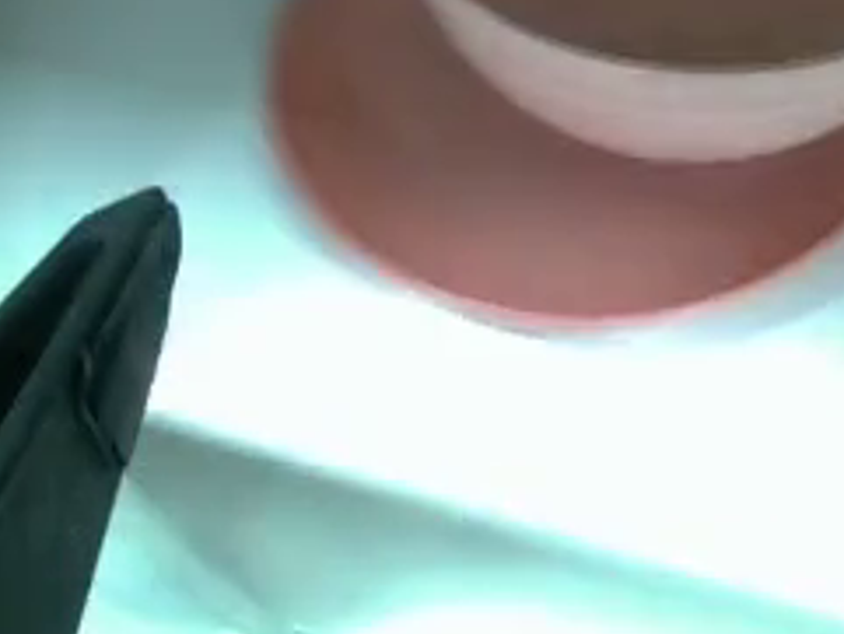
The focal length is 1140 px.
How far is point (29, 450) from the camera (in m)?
0.09
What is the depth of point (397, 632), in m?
0.23
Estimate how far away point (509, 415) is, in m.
0.24
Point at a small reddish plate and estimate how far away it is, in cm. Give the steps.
Location: (565, 236)
Opposite edges: (274, 65), (829, 240)
Size in pixels = √((829 − 274)² + (240 − 65)²) = 582 px
Real size ≈ 13.6 cm
Distance from the camera = focal length × real size ÷ size in pixels = 1140 × 13.6 ÷ 582 = 26.6 cm
